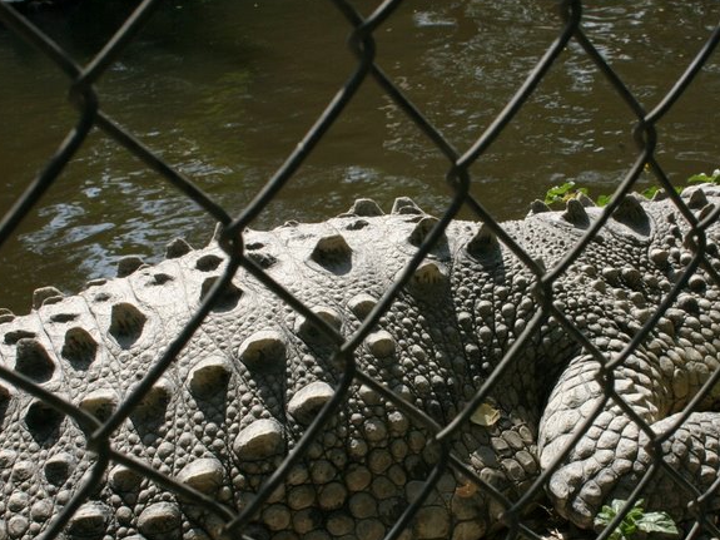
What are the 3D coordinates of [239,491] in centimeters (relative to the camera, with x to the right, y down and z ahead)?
(-35, 65, 313)

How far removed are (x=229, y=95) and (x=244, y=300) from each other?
592 centimetres

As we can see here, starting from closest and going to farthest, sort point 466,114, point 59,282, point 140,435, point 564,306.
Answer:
point 140,435 → point 564,306 → point 59,282 → point 466,114

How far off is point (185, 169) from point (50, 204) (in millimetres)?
913

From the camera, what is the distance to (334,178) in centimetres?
716

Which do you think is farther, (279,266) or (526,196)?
(526,196)

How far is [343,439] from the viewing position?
3.25 metres

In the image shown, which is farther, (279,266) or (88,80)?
(279,266)

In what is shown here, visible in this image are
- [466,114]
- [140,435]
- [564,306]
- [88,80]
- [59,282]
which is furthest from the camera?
[466,114]

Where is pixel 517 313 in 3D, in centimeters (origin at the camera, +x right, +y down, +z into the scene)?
(56, 15, 370)

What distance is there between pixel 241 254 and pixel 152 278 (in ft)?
8.22

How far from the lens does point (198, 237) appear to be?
6514 millimetres

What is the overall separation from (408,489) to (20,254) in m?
3.97

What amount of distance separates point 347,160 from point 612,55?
283 cm

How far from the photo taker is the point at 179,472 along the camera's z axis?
3.09 m

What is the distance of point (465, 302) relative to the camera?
3656 mm

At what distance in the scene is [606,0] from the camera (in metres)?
10.6

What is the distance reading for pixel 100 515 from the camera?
301 centimetres

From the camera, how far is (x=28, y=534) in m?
3.06

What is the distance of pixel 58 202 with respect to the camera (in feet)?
23.8

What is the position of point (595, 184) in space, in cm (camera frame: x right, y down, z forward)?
(149, -54, 661)

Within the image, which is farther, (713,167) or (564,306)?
(713,167)

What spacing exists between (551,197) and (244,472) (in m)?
2.78
